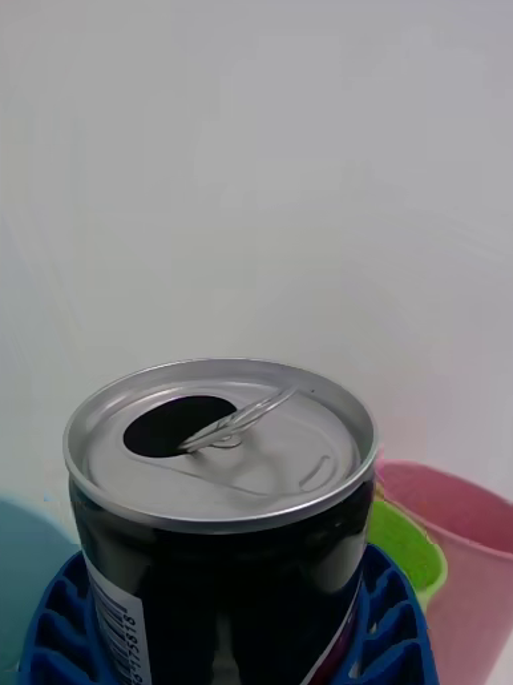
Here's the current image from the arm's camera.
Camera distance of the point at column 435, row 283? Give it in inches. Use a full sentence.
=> The point at column 435, row 283 lies at roughly 18.9 in from the camera.
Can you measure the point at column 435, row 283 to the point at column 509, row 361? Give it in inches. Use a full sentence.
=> In the real scene, the point at column 435, row 283 and the point at column 509, row 361 are separated by 7.2 in, point to point.
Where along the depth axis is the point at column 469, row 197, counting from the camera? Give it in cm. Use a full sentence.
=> The point at column 469, row 197 lies at roughly 47.2 cm from the camera.
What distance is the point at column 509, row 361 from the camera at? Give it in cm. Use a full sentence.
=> In camera coordinates, the point at column 509, row 361 has a depth of 59.3 cm.
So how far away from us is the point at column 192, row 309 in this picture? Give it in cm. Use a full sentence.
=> The point at column 192, row 309 is at a depth of 34.7 cm.
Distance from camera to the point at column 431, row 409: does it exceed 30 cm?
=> Yes
